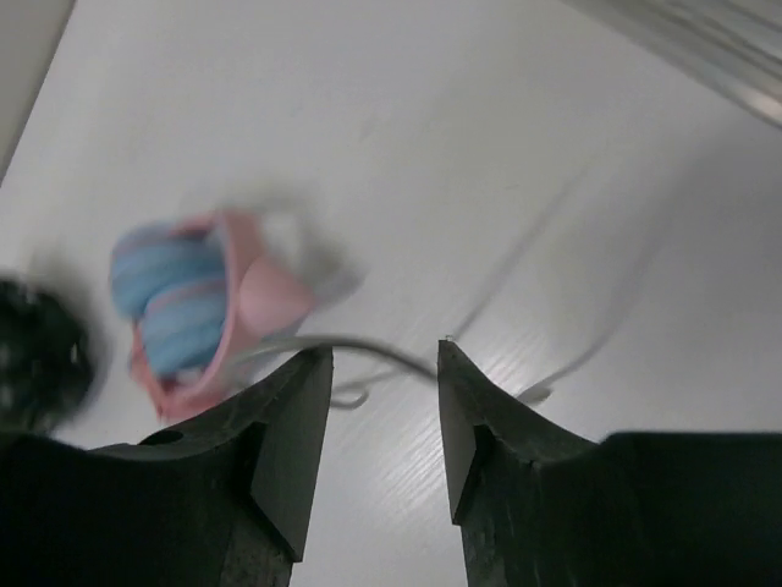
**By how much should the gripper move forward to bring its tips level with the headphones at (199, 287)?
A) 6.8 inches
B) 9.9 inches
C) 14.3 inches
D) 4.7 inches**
D) 4.7 inches

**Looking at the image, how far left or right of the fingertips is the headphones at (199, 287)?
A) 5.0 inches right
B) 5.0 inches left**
B) 5.0 inches left

